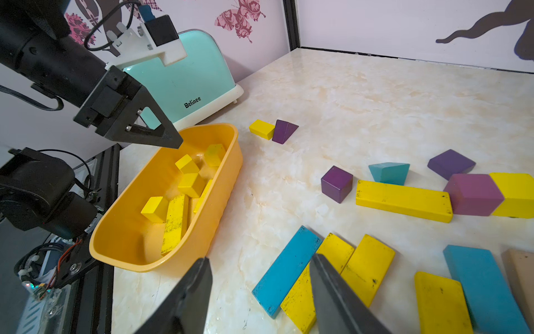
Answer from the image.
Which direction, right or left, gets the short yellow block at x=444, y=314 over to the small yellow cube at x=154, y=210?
Left

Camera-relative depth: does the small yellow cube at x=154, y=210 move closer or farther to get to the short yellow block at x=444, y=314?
Closer

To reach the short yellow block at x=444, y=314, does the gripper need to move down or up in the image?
Down

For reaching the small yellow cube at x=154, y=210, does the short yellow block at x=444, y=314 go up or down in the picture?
Up

